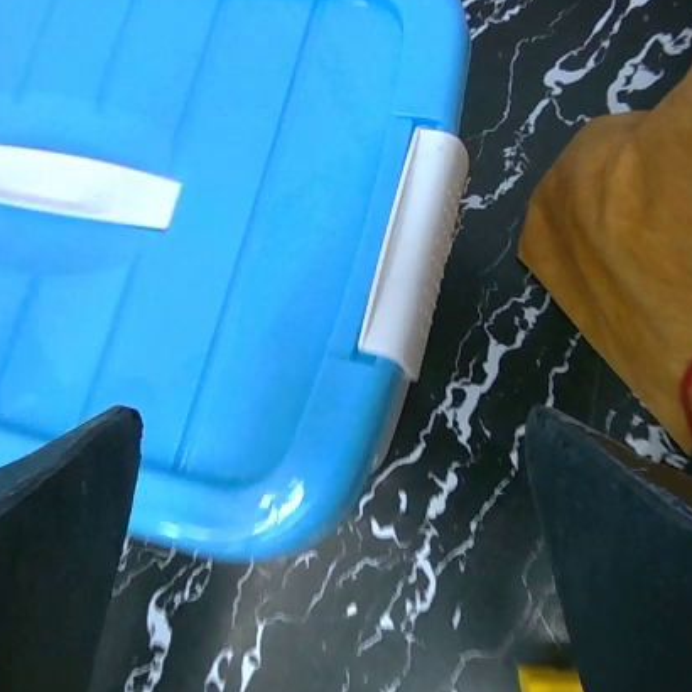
Query: How far back from the lens is the white latch @ (421, 232)?
Result: The depth is 222 mm.
Query: Give an estimate of the overall length of the white latch @ (421, 232).
Result: Estimated 81 mm.
Query: Tell me the distance between the blue lid @ (259, 71) and the white latch @ (421, 232).
Result: roughly 97 mm
